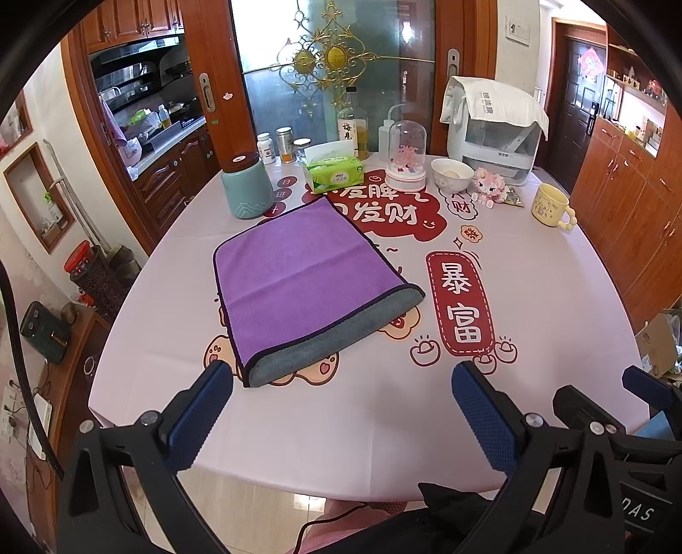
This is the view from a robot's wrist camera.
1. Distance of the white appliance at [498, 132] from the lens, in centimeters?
51.6 centimeters
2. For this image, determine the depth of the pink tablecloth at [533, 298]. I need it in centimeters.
38.6 centimeters
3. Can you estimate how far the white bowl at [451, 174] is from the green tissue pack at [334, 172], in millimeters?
295 millimeters
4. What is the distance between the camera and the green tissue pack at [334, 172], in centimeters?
58.4 centimeters
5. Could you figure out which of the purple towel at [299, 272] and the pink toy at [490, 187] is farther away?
the pink toy
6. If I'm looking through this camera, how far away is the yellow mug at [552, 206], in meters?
0.461 meters
